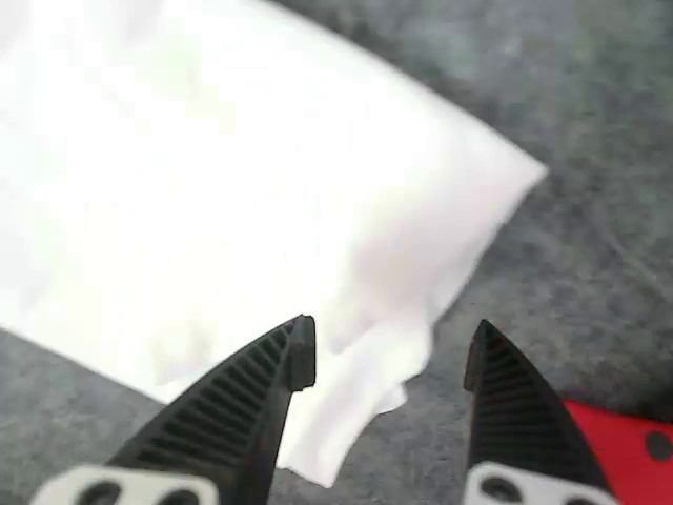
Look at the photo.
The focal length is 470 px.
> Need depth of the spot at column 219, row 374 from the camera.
10.3 cm.
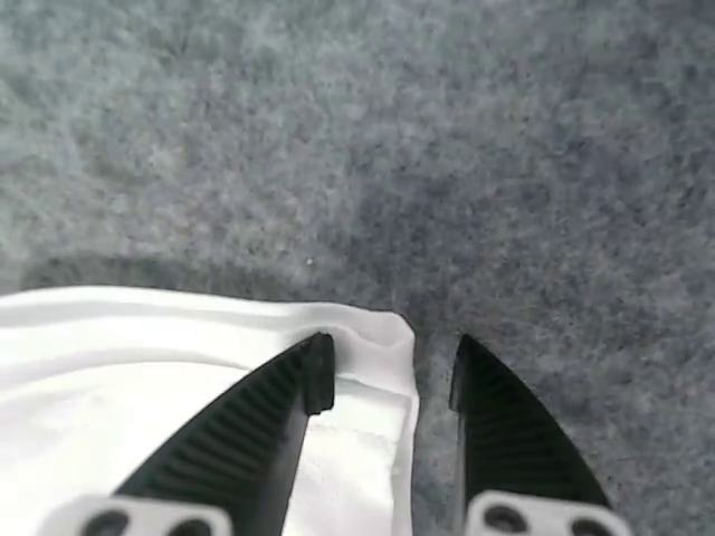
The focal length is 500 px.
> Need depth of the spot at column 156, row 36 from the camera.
10.1 cm.
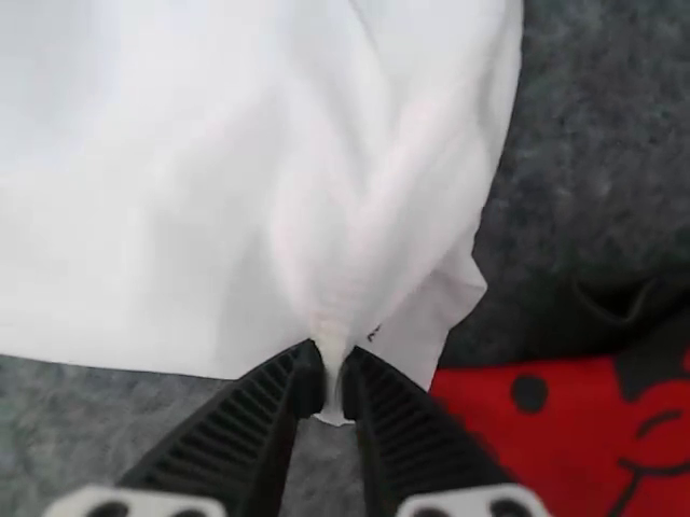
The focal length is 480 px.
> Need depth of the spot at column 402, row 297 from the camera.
12.7 cm.
